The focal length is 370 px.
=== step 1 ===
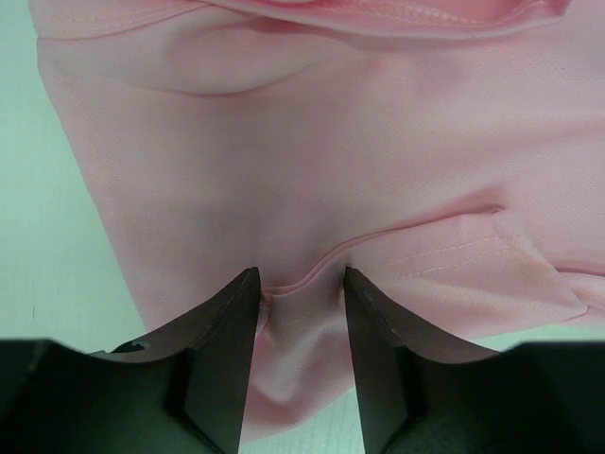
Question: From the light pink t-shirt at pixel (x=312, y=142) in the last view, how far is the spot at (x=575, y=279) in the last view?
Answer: 115 mm.

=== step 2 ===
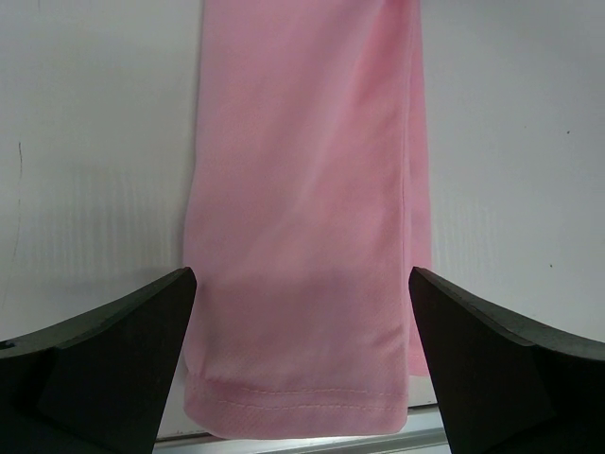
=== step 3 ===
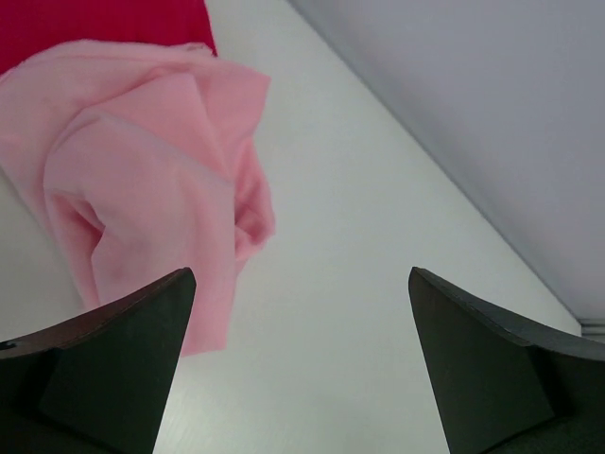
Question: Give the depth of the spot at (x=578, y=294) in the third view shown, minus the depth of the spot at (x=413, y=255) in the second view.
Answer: 532 mm.

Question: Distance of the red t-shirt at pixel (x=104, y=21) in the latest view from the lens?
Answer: 266 mm.

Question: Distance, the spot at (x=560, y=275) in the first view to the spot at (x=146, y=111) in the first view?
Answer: 171 mm.

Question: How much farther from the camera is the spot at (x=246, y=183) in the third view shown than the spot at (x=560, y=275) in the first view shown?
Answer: 204 mm.

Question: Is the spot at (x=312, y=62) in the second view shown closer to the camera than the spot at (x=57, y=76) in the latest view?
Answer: Yes.

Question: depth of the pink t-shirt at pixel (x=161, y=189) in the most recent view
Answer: 242 mm.

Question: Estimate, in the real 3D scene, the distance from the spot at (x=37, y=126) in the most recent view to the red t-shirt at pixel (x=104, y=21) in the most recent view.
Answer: 96 mm.

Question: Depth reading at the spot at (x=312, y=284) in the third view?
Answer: 387 mm.

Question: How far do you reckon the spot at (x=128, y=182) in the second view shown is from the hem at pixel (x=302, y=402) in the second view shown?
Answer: 129 mm.

